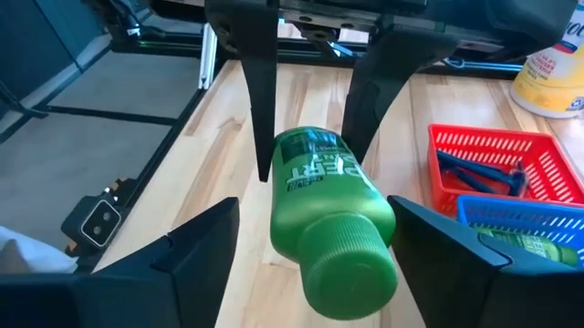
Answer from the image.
the point at (467, 272)/the point at (534, 206) farther from lens: The point at (534, 206)
viewer distance to the red basket located at (498, 169): 15.9 in
closer to camera (the point at (258, 301) vs the point at (441, 309)): The point at (441, 309)
farther from lens, the point at (557, 15) or the point at (323, 183): The point at (557, 15)
range to the point at (20, 46): 75.4 in
the point at (467, 272) → the red basket located at (498, 169) length: 16.5 in
